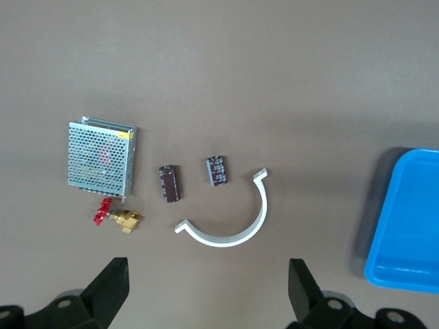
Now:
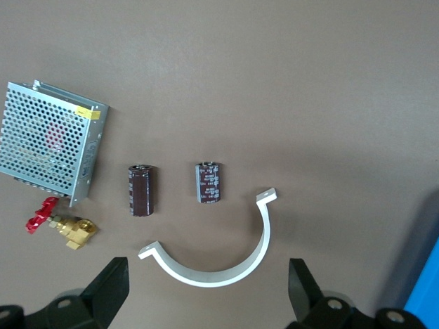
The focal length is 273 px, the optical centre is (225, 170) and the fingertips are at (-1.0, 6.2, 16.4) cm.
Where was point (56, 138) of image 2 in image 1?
[106, 155]
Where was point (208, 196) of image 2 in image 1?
[218, 180]
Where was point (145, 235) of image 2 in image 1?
[177, 216]
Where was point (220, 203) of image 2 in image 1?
[228, 184]
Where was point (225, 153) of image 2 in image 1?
[226, 148]
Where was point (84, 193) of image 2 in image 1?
[129, 192]
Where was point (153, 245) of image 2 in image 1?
[184, 222]
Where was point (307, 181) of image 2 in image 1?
[288, 159]
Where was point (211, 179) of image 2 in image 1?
[218, 168]
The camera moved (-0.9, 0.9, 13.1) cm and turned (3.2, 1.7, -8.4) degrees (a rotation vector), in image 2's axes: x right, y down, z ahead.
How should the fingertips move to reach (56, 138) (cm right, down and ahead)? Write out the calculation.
Match in image 1: (106, 155)
Lens distortion: small
Corrected for the turn = (106, 155) rotated by (-3.2, -1.7, 8.4) degrees = (99, 152)
Shift in x = 99 - 56 = 43 px
Pixels from centre = 99 - 225 = -126 px
Depth = (focal length * move right - pixels from centre * move ahead) / shift = (273 * (-0.9) - (-126) * 13.1) / 43 = (-245.7 - (-1650.6)) / 43 = 1404.9 / 43 = 32.7 cm
Right of the camera ~ -20.5 cm
Down from the camera ~ -3.9 cm
Offset = (right, down, depth) - fingertips = (-20.5, -3.9, 32.7) - (-1.0, 6.2, 16.4) = (-19.5, -10.1, 16.3) cm
If I closed now, would that point be between the fingertips? no
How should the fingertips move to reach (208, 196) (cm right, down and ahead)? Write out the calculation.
Match in image 1: (218, 180)
Lens distortion: small
Corrected for the turn = (218, 180) rotated by (-3.2, -1.7, 8.4) degrees = (207, 194)
Shift in y = 194 - 196 = -2 px, too small to triangulate
Depth ~ 33.3 cm
Right of the camera = (x - centre x) * depth / focal length = (208 - 225) * 33.3 / 273 = -2.1 cm
Down from the camera = (y - centre y) * depth / focal length = (196 - 170) * 33.3 / 273 = 3.2 cm
Offset = (right, down, depth) - fingertips = (-2.1, 3.2, 33.3) - (-1.0, 6.2, 16.4) = (-1.1, -3.0, 16.9) cm
If I closed now, would that point be between the fingertips? no
